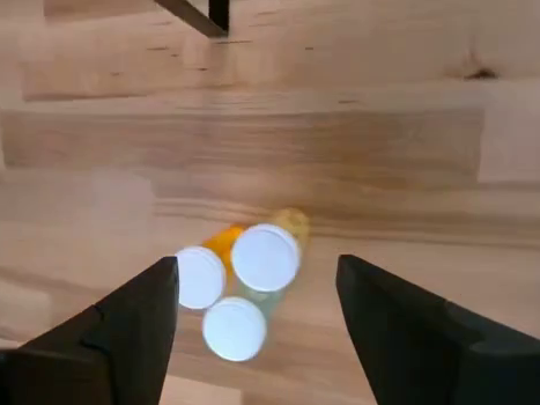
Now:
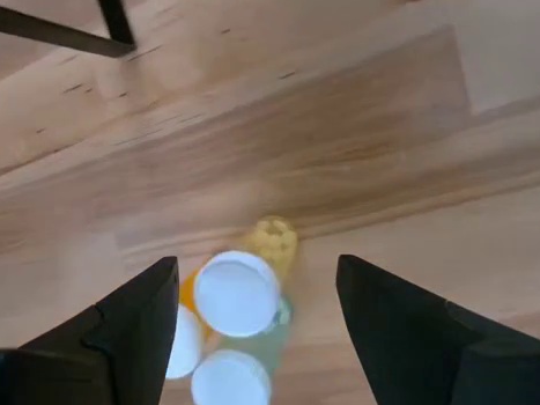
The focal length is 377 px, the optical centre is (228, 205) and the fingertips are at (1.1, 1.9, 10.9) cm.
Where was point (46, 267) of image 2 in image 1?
[81, 191]
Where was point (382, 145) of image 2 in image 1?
[399, 180]
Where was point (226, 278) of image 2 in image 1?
[262, 242]
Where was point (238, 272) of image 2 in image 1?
[274, 241]
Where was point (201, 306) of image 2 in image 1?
[235, 258]
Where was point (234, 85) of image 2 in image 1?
[301, 94]
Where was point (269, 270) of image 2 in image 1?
[296, 247]
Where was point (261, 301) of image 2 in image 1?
[283, 268]
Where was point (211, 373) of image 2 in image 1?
[223, 312]
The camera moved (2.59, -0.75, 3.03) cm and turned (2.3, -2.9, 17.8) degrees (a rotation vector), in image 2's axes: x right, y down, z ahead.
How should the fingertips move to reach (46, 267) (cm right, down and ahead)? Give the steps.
Same point in image 1: (81, 191)
Lens distortion: small
Corrected for the turn = (81, 191) rotated by (-2.3, 2.9, -17.8) degrees = (107, 248)
Shift in x = 107 - 46 = 61 px
Pixels from centre = 107 - 228 = -121 px
Depth = (focal length * move right - pixels from centre * move ahead) / shift = (377 * 2.59 - (-121) * 3.03) / 61 = (976.43 - (-366.63)) / 61 = 1343.06 / 61 = 22.0 cm
Right of the camera = (x - centre x) * depth / focal length = (46 - 228) * 22.0 / 377 = -10.6 cm
Down from the camera = (y - centre y) * depth / focal length = (267 - 205) * 22.0 / 377 = 3.6 cm
From the fingertips = (right, down, depth) - fingertips = (-10.6, 3.6, 22.0) - (1.1, 1.9, 10.9) = (-11.7, 1.7, 11.1) cm
Between the fingers? no
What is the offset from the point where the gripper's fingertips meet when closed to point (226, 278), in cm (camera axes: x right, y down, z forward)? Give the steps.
Same point in image 1: (262, 242)
Lens distortion: small
Corrected for the turn = (262, 242) rotated by (-2.3, 2.9, -17.8) degrees = (293, 242)
Shift in x = 293 - 226 = 67 px
Pixels from centre = 293 - 228 = 65 px
Depth = (focal length * move right - pixels from centre * move ahead) / shift = (377 * 2.59 - 65 * 3.03) / 67 = (976.43 - 196.95) / 67 = 779.48 / 67 = 11.6 cm
Right of the camera = (x - centre x) * depth / focal length = (226 - 228) * 11.6 / 377 = -0.1 cm
Down from the camera = (y - centre y) * depth / focal length = (278 - 205) * 11.6 / 377 = 2.2 cm
From the fingertips = (right, down, depth) - fingertips = (-0.1, 2.2, 11.6) - (1.1, 1.9, 10.9) = (-1.2, 0.3, 0.7) cm
Between the fingers? maybe
